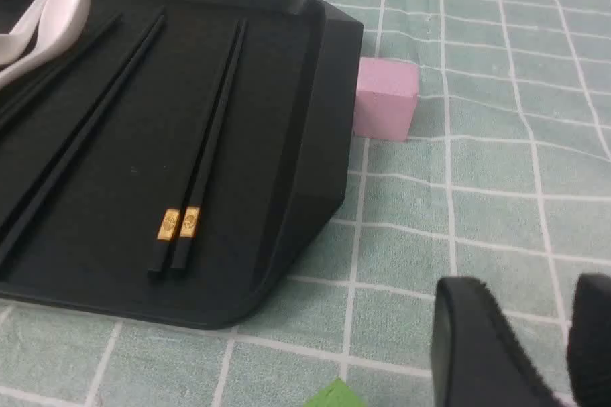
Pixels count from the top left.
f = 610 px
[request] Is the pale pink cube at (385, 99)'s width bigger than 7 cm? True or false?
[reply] false
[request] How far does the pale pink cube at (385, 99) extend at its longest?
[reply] 4.9 cm
